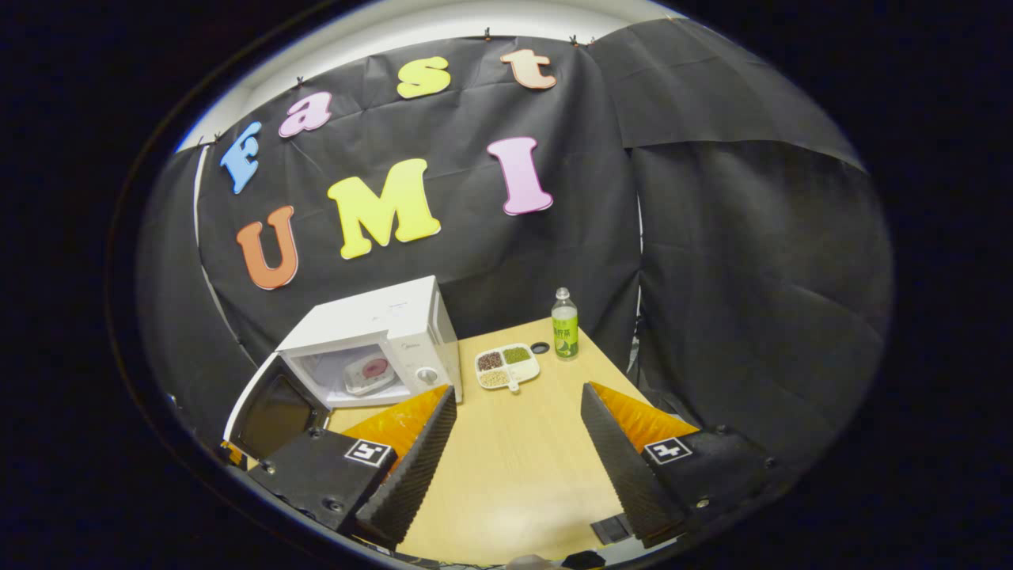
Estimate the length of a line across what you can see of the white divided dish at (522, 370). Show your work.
Real span ≈ 16.4 cm
Edge pixels: (476, 377), (536, 362)
Span in the image = √((536 - 476)² + (377 - 362)²) = 62 px
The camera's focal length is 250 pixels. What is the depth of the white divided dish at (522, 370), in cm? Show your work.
Distance from the camera = focal length × real span / span in the image = 250 × 16.4 / 62 = 66.1 cm
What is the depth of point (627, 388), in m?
0.489
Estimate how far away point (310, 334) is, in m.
0.472
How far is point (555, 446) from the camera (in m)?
0.393
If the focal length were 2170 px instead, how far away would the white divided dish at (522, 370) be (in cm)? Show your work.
Distance from the camera = focal length × real span / span in the image = 2170 × 16.4 / 62 = 574.0 cm
